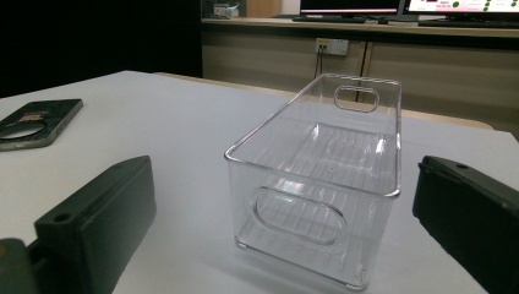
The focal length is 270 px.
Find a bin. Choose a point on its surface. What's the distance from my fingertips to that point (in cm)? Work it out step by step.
Where the fingertips would meet: pixel (280, 162), depth ≈ 11.2 cm
Bin: pixel (331, 152), depth ≈ 31.3 cm
Ahead = object depth − fingertip depth = 31.3 − 11.2 = 20.1 cm
Right of the fingertips ≈ 7.6 cm
Down from the fingertips ≈ 0.1 cm
Total distance = √(ahead² + right² + down²) = √(20.1² + 7.6² + 0.1²) = 21.5 cm
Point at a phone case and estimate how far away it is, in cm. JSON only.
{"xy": [37, 123], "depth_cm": 36.0}
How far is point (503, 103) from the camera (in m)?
1.260
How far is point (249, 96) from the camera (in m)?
0.502
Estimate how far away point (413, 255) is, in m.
0.188
